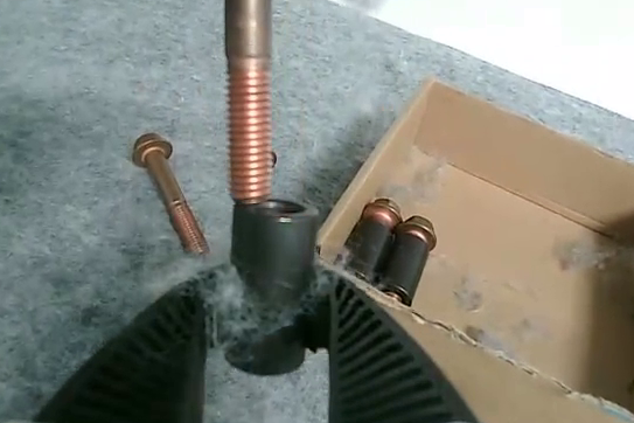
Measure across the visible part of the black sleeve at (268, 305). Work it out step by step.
Physical size ~ 3.6 cm
Edge pixels: (263, 374), (278, 200)
Size in the image = sqrt((278 - 263)**2 + (374 - 200)**2) = 175 px
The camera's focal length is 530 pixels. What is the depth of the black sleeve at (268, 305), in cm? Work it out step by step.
Depth = focal length * physical size / size in the image = 530 * 3.6 / 175 = 10.9 cm
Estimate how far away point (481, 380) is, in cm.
20.4
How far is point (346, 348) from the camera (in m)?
0.098
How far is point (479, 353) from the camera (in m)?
0.194
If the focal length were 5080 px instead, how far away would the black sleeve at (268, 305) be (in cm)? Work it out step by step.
Depth = focal length * physical size / size in the image = 5080 * 3.6 / 175 = 104.5 cm
